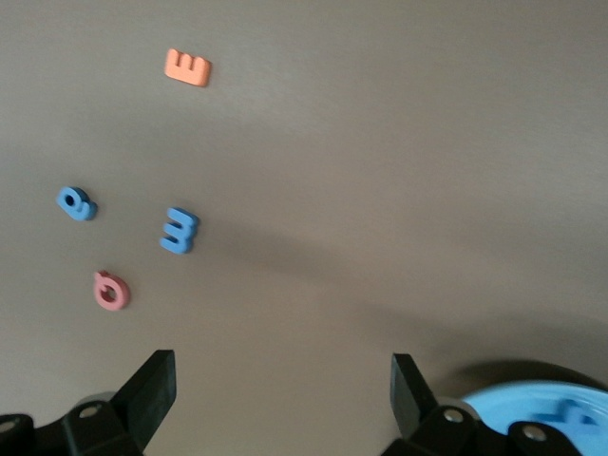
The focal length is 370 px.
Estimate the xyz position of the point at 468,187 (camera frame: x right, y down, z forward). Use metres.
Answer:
(0.111, -0.030, 0.251)

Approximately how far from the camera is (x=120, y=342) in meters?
0.360

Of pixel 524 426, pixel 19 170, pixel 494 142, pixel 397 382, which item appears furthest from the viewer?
pixel 19 170

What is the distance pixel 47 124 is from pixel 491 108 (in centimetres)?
36.6

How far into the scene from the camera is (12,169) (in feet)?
1.144

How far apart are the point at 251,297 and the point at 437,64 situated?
224 millimetres

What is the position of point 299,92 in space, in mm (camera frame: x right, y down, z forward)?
(-5, -101, 266)

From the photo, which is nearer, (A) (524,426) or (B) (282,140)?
(A) (524,426)

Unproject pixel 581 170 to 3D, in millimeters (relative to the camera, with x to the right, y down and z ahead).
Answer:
(175, -39, 232)

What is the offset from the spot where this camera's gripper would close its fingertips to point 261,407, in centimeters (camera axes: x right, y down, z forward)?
(-3.1, 9.7, 16.9)

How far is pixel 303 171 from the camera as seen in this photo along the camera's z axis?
0.278 meters

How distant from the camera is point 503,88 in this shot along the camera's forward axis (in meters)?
0.234

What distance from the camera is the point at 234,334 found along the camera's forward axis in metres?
0.325

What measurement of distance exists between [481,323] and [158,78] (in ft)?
1.023

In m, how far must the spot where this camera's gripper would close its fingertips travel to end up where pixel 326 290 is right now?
0.133

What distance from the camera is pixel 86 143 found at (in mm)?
322

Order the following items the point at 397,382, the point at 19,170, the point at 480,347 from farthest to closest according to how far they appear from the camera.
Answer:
the point at 19,170, the point at 480,347, the point at 397,382

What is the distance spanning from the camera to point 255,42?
267 millimetres

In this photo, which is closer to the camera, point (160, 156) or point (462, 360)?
point (462, 360)

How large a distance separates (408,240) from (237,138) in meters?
0.151

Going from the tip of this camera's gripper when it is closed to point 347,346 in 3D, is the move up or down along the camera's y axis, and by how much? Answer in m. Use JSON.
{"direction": "down", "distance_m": 0.031}

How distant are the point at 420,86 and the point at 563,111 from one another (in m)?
0.089

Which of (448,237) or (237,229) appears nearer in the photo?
(448,237)

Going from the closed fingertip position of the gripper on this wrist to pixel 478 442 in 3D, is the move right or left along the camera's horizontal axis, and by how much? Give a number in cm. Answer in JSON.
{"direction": "right", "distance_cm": 5.6}

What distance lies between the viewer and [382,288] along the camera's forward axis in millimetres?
281

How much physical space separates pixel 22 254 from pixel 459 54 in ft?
1.415

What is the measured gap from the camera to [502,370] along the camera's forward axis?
271mm
